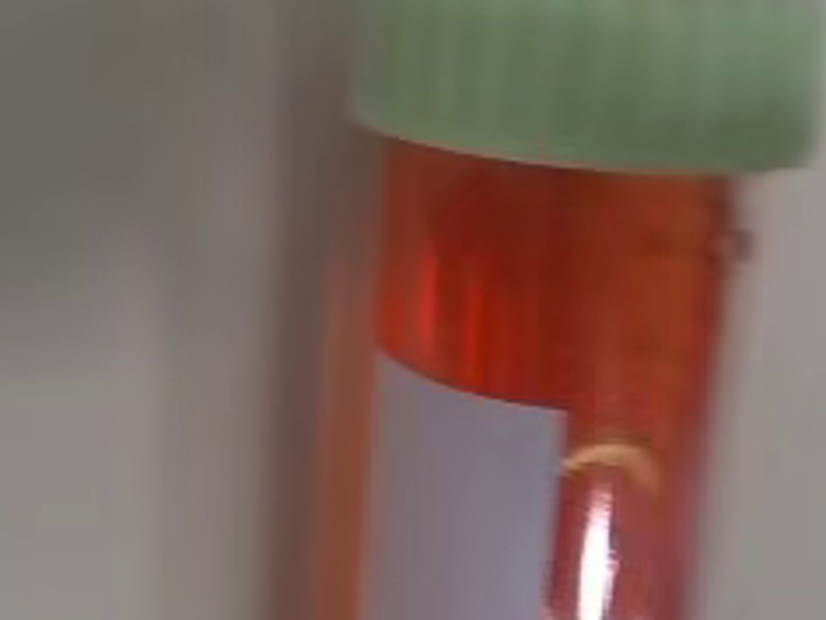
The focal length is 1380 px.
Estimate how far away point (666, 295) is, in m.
0.101
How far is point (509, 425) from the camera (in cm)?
10.3
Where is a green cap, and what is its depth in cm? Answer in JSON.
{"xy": [621, 71], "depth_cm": 9.5}
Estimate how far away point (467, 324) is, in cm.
10.3
